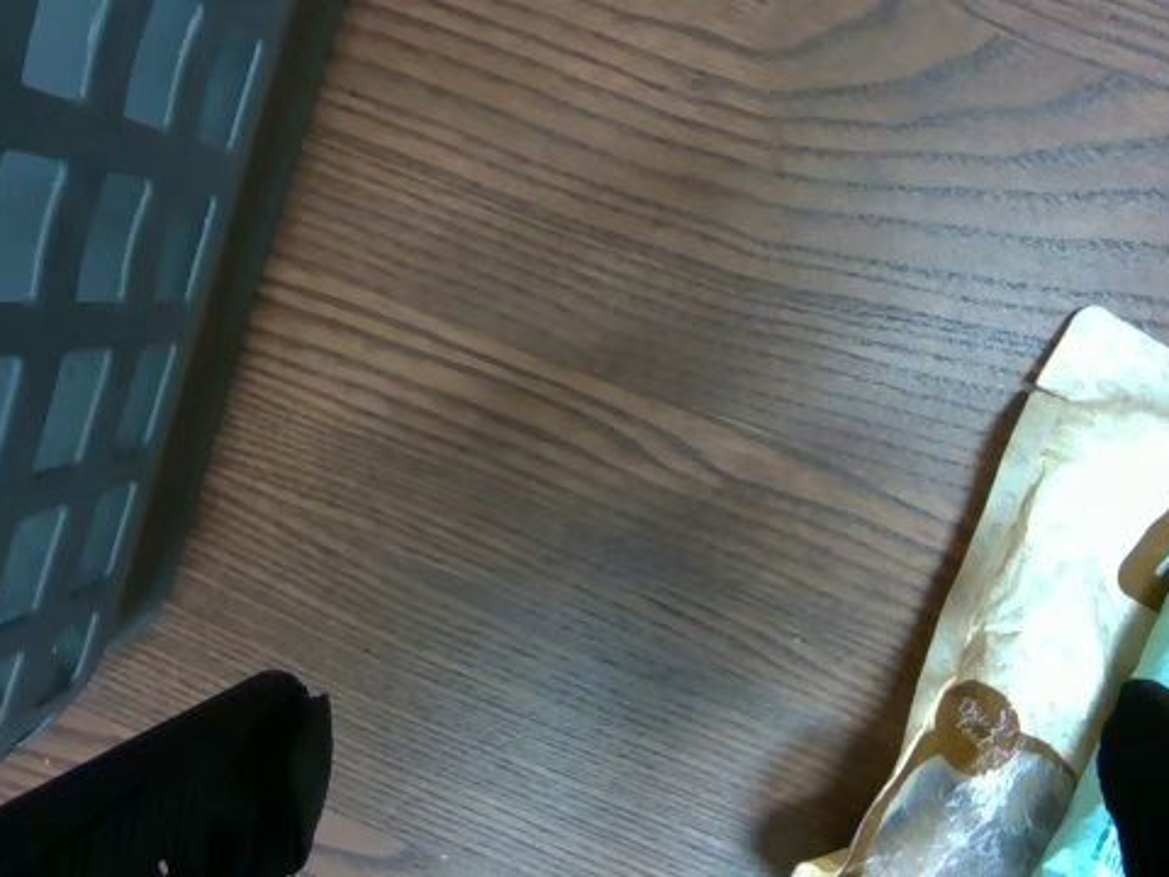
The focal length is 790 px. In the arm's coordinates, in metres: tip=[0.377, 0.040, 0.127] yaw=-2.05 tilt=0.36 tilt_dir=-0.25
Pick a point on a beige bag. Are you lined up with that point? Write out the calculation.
Beige bag: at (1082, 561)
Where the gripper would land: (729, 512)
Error right in the image ≈ 0.090 m
Error up in the image ≈ -0.005 m
Image right, in the arm's axes = (cos(yaw), sin(yaw)) = (cos(-2.05), sin(-2.05)) = (-0.461, -0.887)
Image up, in the arm's axes = (-sin(yaw), cos(yaw)) = (0.887, -0.461)
Move = error right × image right + error up × image up = 0.090 × (-0.461, -0.887) + (-0.005) × (0.887, -0.461) = (-0.046, -0.078) m
Goal = tip + move = (0.377, 0.040) + (-0.046, -0.078) = (0.331, -0.038) m
Length of the move = √((-0.046)² + (-0.078)²) = 0.091 m
Lined up (within 0.02 m)? 0.091 ≥ 0.02, so no
